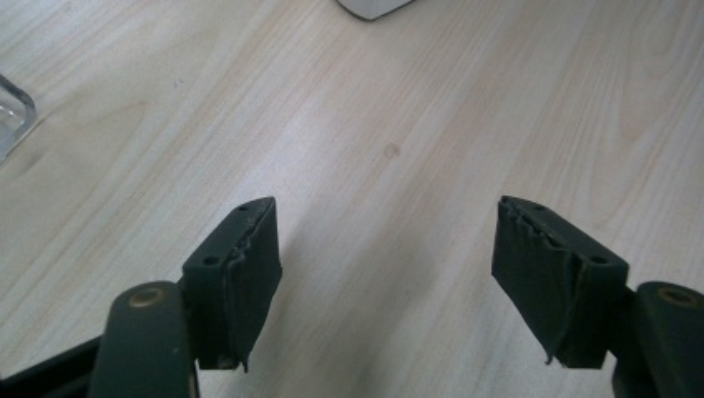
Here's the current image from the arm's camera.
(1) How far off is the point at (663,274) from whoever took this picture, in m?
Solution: That's 0.132 m.
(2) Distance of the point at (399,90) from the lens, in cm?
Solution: Estimated at 14.4 cm.
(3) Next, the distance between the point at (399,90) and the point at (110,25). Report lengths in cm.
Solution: Roughly 11.6 cm.
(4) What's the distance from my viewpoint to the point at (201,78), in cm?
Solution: Around 13.7 cm.
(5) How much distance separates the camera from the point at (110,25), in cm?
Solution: Estimated at 14.0 cm.
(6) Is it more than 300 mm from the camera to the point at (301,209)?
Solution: nope
